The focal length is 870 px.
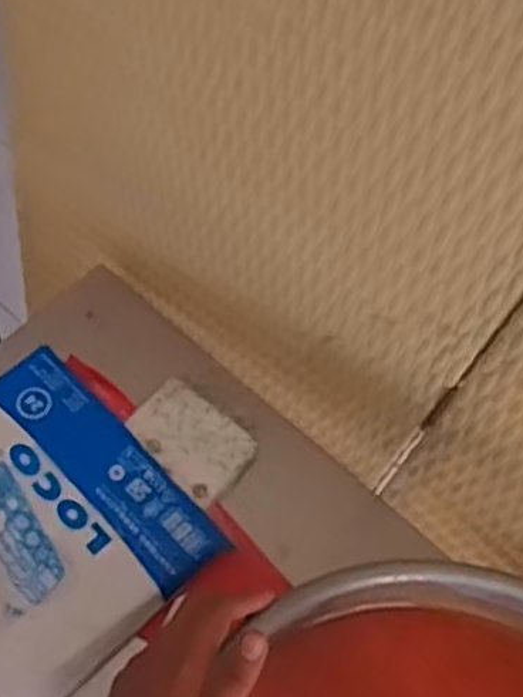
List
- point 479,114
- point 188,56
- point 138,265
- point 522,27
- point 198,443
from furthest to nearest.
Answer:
point 138,265, point 198,443, point 188,56, point 479,114, point 522,27

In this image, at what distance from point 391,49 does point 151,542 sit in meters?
0.417

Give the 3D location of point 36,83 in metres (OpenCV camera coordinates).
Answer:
(-0.216, -0.254, 0.807)

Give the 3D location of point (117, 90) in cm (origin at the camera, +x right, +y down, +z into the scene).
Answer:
(-12.5, -22.1, 73.2)

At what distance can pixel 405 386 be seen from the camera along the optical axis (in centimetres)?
74.0

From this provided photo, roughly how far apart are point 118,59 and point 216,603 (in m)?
0.437

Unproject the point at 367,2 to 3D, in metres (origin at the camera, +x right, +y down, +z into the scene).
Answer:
(0.060, -0.204, 0.527)

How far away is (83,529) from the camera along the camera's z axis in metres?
0.712

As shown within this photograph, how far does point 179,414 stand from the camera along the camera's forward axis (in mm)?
793

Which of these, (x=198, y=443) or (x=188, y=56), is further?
(x=198, y=443)

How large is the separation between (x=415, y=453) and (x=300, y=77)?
0.353m

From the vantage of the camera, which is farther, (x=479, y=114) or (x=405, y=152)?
(x=405, y=152)

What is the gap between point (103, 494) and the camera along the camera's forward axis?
2.389ft

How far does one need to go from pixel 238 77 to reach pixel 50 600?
430 millimetres

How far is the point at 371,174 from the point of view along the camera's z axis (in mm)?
613

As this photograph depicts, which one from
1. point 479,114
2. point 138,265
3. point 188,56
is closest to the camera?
point 479,114

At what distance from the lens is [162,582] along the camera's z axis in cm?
69.4

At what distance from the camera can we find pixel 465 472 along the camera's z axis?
75.6cm

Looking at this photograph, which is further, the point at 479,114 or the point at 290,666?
the point at 290,666

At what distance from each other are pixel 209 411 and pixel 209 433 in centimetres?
2.1

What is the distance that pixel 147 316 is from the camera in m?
0.881

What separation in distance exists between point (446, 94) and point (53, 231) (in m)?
0.507

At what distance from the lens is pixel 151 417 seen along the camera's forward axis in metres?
0.785
